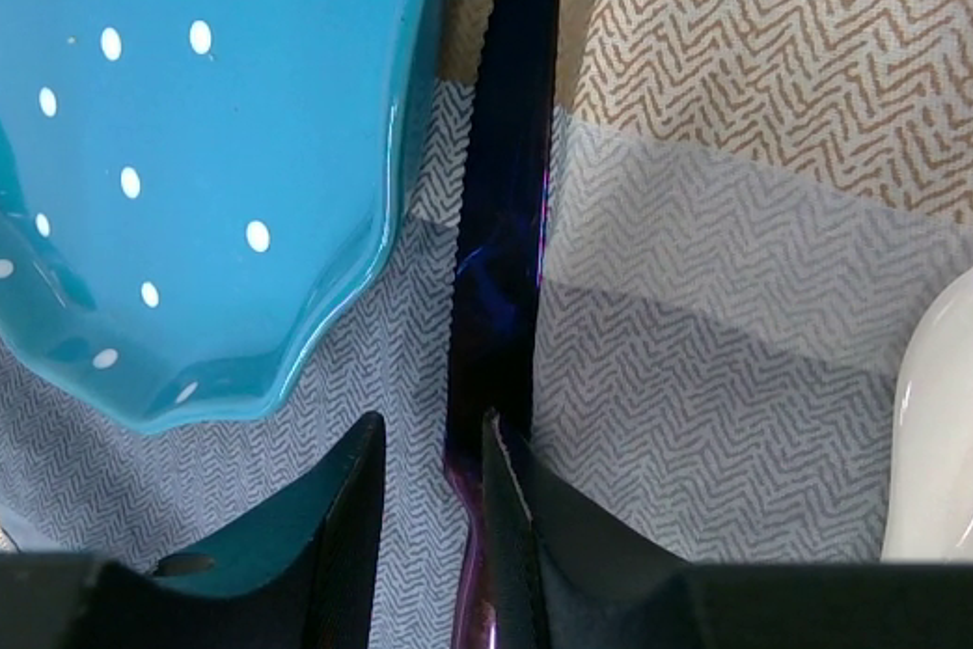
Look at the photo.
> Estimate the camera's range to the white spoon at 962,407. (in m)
About 0.103 m.
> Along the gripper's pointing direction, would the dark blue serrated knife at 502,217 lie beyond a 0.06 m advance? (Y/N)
N.
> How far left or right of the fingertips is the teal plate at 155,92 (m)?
0.072 m left.
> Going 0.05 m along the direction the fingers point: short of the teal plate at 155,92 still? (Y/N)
Y.
